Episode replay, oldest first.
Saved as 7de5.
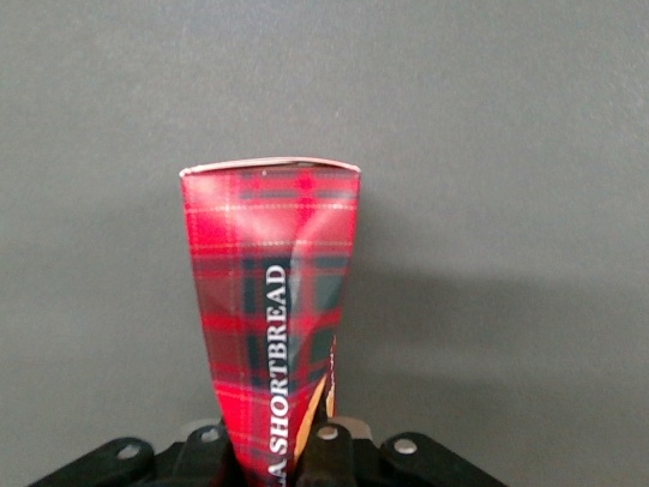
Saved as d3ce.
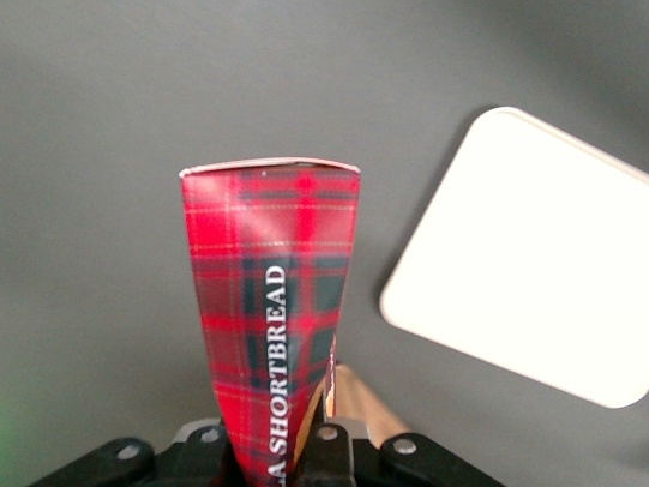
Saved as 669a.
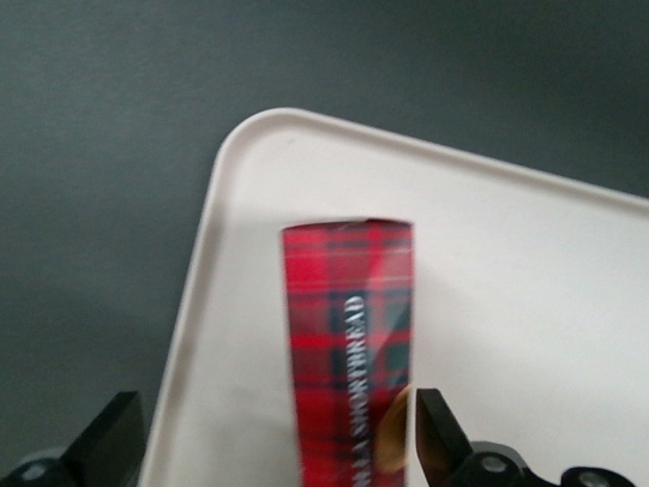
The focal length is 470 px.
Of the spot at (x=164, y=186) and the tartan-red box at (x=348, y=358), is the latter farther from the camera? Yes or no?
No.

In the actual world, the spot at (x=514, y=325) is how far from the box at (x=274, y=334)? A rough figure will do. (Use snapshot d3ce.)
About 53 cm.

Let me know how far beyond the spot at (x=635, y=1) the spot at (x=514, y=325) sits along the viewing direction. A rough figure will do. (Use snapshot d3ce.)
About 10 cm.

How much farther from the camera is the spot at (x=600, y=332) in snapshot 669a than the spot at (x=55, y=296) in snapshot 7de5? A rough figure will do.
4 cm.

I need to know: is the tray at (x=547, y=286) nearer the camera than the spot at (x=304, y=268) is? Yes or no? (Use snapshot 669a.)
No.

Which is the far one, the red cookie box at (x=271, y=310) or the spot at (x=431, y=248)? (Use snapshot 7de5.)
The spot at (x=431, y=248).

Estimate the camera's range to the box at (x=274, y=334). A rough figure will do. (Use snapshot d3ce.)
About 11 cm.

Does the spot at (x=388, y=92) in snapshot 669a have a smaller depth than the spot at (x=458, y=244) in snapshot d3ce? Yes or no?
Yes.

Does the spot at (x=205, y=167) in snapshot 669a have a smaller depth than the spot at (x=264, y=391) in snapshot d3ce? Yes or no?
No.

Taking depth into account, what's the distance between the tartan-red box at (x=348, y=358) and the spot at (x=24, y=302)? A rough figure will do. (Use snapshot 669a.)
About 18 cm.

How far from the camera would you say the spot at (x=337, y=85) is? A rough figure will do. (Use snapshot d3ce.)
About 46 cm.

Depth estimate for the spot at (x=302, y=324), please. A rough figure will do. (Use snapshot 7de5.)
About 10 cm.

